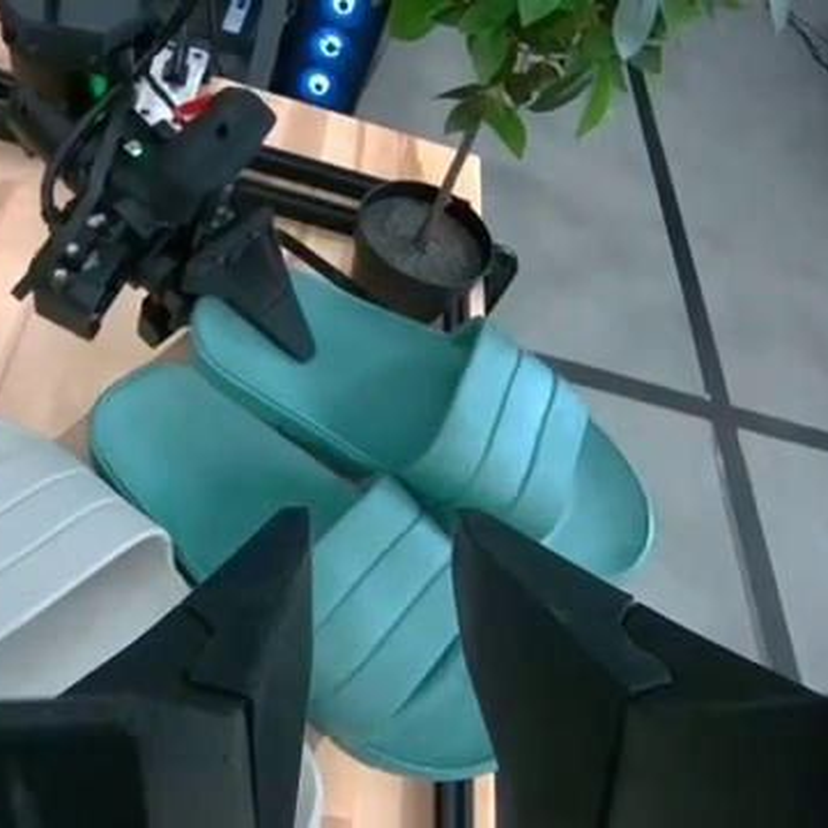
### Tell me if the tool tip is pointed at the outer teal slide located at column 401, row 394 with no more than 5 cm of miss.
no

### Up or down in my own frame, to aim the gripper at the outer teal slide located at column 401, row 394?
down

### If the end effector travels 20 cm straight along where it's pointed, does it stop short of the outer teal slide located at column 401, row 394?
yes

